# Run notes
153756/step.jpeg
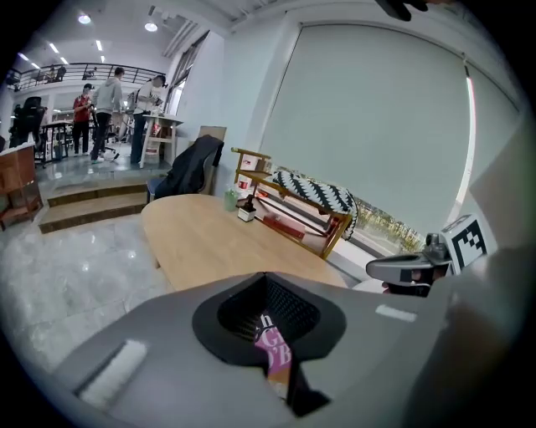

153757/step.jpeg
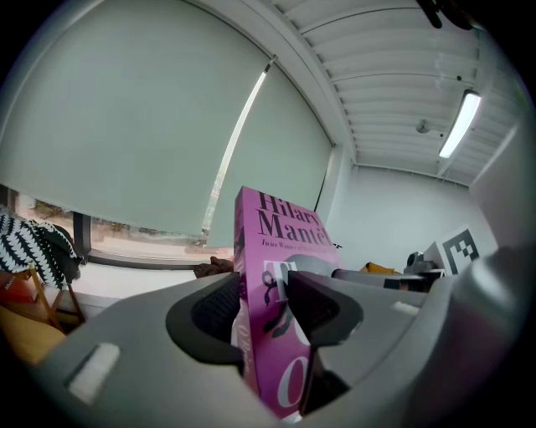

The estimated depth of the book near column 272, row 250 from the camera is 115 millimetres.
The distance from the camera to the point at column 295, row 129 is 1245 millimetres.
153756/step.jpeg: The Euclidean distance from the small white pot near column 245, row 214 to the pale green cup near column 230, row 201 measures 112 millimetres.
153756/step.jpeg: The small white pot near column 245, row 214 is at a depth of 622 millimetres.
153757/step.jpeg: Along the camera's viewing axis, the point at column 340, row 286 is 60 millimetres out.
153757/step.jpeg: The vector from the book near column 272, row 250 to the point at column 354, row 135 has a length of 3006 millimetres.
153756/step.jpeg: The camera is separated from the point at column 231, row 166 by 1194 millimetres.
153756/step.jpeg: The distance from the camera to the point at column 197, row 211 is 580 millimetres.
